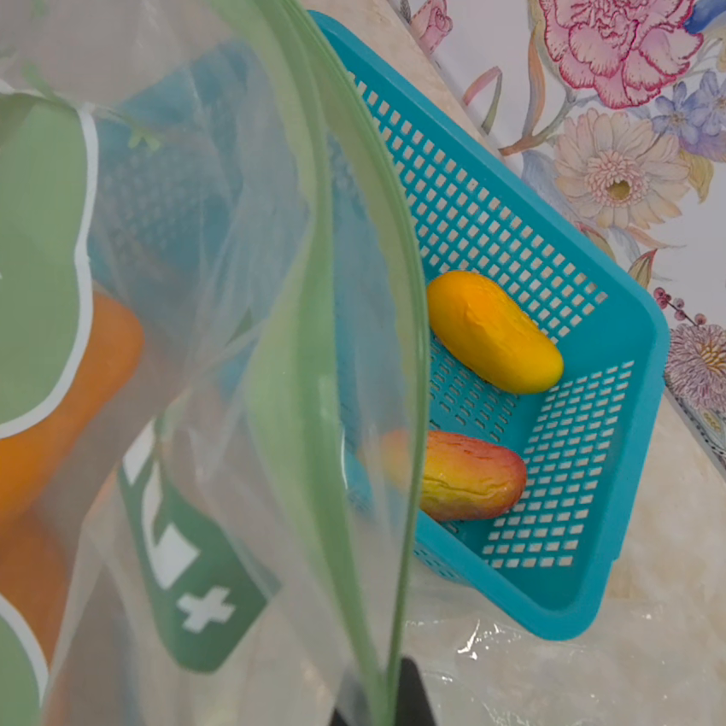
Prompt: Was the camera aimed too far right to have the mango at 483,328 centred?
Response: no

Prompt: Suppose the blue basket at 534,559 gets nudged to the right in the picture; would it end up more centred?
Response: no

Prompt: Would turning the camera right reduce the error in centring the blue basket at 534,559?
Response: yes

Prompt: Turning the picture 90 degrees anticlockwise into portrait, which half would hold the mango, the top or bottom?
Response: top

